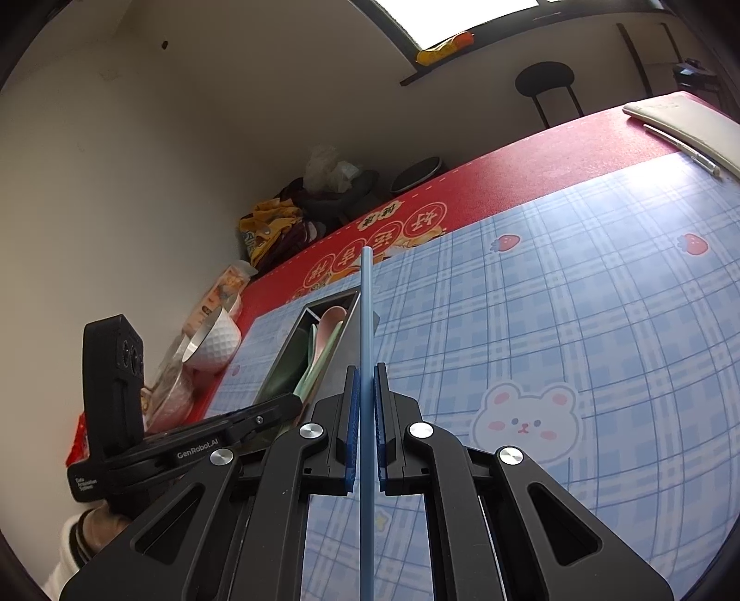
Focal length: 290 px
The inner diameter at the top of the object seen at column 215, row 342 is 141 mm.
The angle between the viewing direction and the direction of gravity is 61°.
